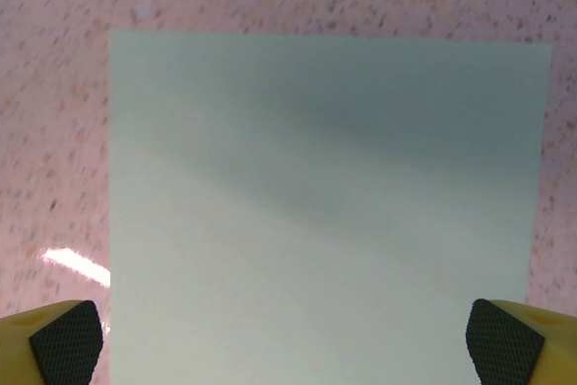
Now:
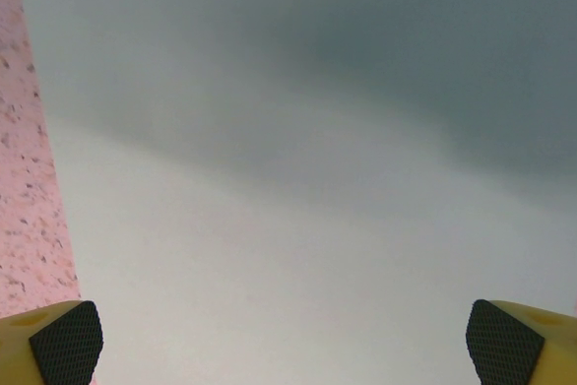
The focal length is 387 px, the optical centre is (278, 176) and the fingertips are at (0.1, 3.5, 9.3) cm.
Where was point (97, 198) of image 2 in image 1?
[140, 207]
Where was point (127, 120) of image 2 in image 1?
[175, 144]
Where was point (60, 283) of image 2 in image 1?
[93, 284]
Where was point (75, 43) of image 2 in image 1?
[143, 85]
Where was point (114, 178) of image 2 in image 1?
[157, 190]
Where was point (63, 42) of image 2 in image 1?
[134, 83]
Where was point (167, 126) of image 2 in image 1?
[207, 152]
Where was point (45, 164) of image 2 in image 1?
[101, 177]
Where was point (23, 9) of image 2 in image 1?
[108, 59]
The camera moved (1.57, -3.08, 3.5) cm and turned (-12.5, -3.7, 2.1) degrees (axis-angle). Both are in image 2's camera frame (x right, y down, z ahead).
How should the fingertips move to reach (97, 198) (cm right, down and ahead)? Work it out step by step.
Match in image 1: (140, 207)
Lens distortion: small
With the camera's turn undone = (140, 207) rotated by (12.5, 3.7, -2.1) degrees = (167, 127)
Shift in y = 127 - 198 = -71 px
Pixels from centre = 127 - 176 = -49 px
Depth = (focal length × move down - pixels from centre × move ahead) / shift = (387 × (-3.08) - (-49) × 3.5) / (-71) = (-1191.96 - (-171.5)) / (-71) = -1020.46 / (-71) = 14.4 cm
Right of the camera = (x - centre x) × depth / focal length = (97 - 278) × 14.4 / 387 = -6.7 cm
Down from the camera = (y - centre y) × depth / focal length = (198 - 176) × 14.4 / 387 = 0.8 cm
Offset = (right, down, depth) - fingertips = (-6.7, 0.8, 14.4) - (0.1, 3.5, 9.3) = (-6.8, -2.7, 5.1) cm
Between the fingers? no
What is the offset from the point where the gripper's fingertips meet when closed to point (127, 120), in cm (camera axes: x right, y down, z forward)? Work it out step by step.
Match in image 1: (175, 144)
Lens distortion: small
With the camera's turn undone = (175, 144) rotated by (12.5, 3.7, -2.1) degrees = (195, 61)
Shift in x = 195 - 127 = 68 px
Pixels from centre = 195 - 278 = -83 px
Depth = (focal length × move right - pixels from centre × move ahead) / shift = (387 × 1.57 - (-83) × 3.5) / 68 = (607.59 - (-290.5)) / 68 = 898.09 / 68 = 13.2 cm
Right of the camera = (x - centre x) × depth / focal length = (127 - 278) × 13.2 / 387 = -5.2 cm
Down from the camera = (y - centre y) × depth / focal length = (120 - 176) × 13.2 / 387 = -1.9 cm
Offset = (right, down, depth) - fingertips = (-5.2, -1.9, 13.2) - (0.1, 3.5, 9.3) = (-5.3, -5.4, 3.9) cm
Between the fingers? no
